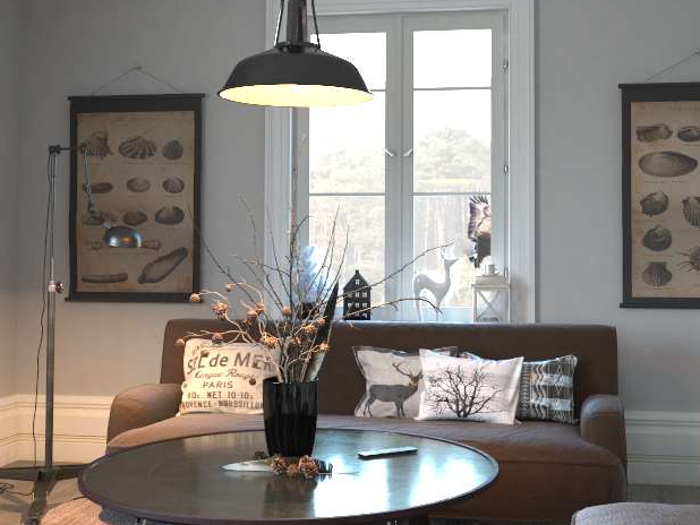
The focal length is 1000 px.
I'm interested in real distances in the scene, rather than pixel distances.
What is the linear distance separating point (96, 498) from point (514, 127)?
307 cm

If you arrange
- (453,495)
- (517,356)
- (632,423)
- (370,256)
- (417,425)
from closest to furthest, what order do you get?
(453,495) < (417,425) < (517,356) < (632,423) < (370,256)

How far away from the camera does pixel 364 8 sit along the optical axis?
5286mm

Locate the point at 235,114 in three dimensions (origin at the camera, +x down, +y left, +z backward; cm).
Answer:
(-80, 62, -547)

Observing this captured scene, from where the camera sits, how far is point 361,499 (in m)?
2.80

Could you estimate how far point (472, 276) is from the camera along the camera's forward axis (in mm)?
5245

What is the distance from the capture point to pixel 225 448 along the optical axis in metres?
3.52

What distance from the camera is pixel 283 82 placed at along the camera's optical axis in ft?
9.78

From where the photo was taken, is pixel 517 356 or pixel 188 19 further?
pixel 188 19

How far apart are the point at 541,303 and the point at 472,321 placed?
0.37 meters

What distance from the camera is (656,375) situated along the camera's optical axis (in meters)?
5.01

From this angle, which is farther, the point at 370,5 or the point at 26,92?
the point at 26,92

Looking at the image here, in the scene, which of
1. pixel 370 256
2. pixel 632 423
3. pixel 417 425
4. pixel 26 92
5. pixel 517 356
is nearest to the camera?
pixel 417 425

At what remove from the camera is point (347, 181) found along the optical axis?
17.7ft

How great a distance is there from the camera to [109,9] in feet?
18.4

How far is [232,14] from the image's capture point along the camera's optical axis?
5458mm

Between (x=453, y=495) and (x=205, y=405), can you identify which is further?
(x=205, y=405)

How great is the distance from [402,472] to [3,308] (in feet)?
10.6

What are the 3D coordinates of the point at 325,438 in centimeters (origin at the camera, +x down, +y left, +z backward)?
(63, 9, -368)

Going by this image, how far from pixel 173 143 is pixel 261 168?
50 centimetres

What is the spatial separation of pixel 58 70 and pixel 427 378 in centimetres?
285

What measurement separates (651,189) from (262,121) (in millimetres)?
2083

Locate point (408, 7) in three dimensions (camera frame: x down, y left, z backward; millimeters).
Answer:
(-1351, -308, -5238)
